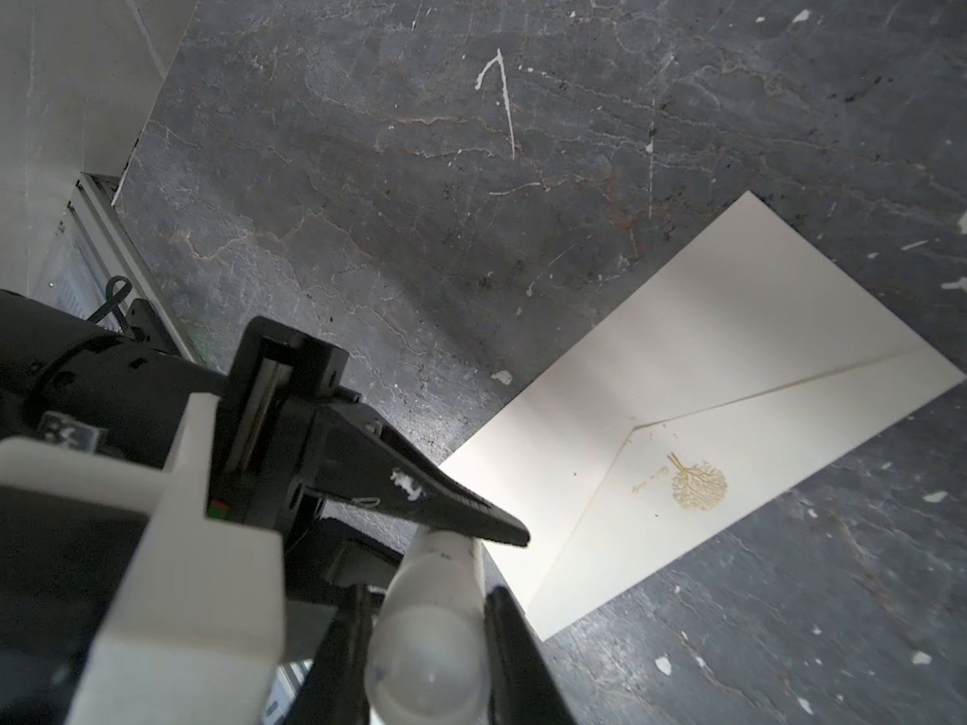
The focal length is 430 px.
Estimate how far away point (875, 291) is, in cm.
18.8
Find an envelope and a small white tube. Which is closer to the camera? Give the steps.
Envelope: at (748, 367), depth: about 20.6 cm
Small white tube: at (426, 670), depth: about 7.6 cm
Comparison: 7.6 < 20.6
Answer: small white tube
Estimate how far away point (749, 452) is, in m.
0.204
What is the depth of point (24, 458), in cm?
6.7
